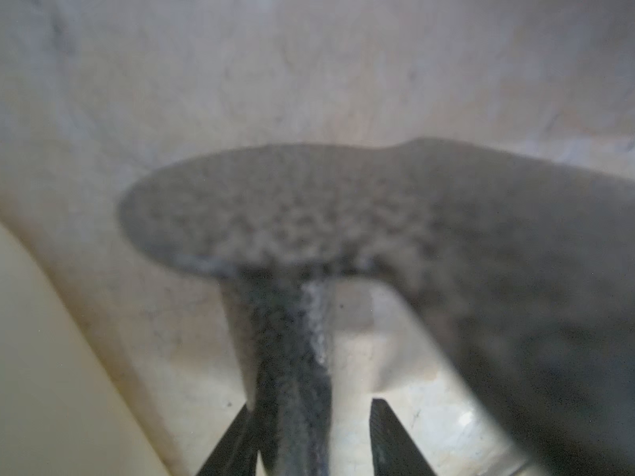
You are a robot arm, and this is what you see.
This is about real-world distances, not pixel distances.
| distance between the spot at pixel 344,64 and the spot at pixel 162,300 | 0.072m |
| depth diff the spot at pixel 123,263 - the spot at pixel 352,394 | -0.029m |
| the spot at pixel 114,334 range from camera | 0.079m |
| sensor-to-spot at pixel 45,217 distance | 0.063m |
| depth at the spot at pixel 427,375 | 0.096m |
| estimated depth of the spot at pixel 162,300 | 0.075m |
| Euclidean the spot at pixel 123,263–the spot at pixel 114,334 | 0.025m |
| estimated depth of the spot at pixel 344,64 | 0.054m |
